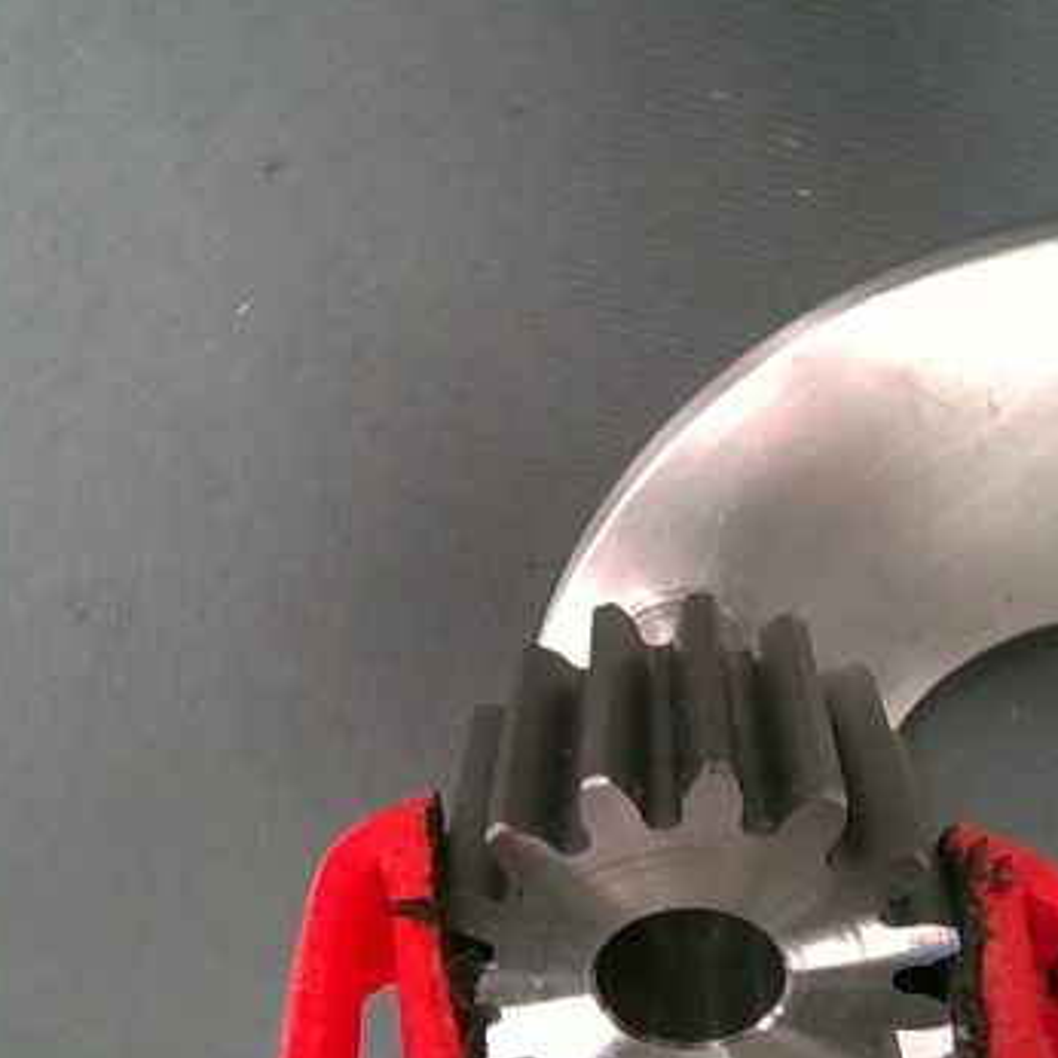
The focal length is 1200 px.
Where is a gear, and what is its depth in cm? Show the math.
Pixel: (686, 836)
Edge pixels: (475, 935), (915, 808)
Apparent size = √((915 − 475)² + (935 − 808)²) = 458 px
True size ≈ 3.3 cm
Depth = focal length × true size / apparent size = 1200 × 3.3 / 458 = 8.6 cm
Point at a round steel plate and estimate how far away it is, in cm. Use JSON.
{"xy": [1032, 432], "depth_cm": 13.0}
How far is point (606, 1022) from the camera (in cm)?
9.0
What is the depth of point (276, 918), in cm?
17.1
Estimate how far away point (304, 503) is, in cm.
14.4
